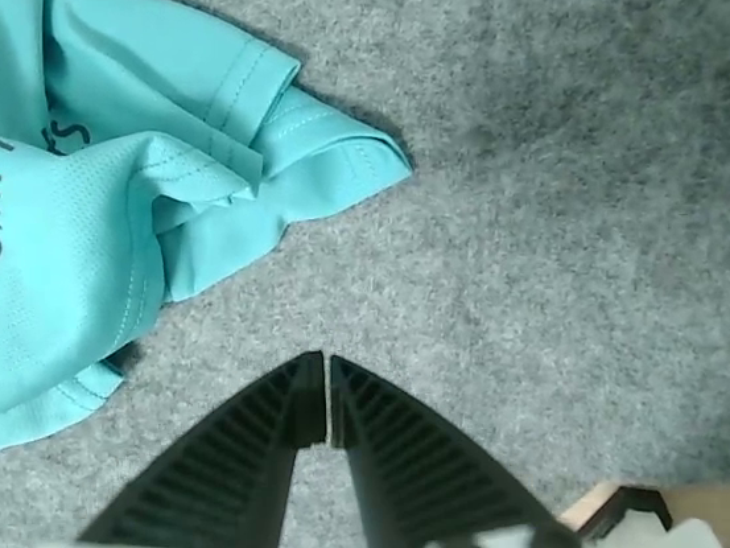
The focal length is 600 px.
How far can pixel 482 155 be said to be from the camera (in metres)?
0.182

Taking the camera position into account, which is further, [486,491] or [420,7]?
[420,7]

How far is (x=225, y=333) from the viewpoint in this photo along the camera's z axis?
8.17 inches

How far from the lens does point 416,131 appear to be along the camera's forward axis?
0.180 metres

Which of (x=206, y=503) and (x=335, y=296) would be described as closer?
(x=206, y=503)

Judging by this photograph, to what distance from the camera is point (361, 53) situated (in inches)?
6.80

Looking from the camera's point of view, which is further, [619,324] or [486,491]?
[619,324]

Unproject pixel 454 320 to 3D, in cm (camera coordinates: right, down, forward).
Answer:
(3.0, 1.5, 20.3)

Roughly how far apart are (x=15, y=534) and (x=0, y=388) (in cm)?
10.7

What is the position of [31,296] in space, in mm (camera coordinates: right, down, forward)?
(-90, 6, 162)

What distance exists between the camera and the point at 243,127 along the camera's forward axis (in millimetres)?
178

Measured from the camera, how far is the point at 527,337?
204mm

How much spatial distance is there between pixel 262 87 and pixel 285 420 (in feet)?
0.337

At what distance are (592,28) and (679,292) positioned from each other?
0.087 meters

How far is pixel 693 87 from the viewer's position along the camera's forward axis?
17.3 cm

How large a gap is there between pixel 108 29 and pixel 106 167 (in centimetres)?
4.6

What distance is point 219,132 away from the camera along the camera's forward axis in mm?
174

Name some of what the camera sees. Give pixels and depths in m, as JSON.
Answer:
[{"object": "teal shirt", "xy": [73, 201], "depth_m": 0.153}]
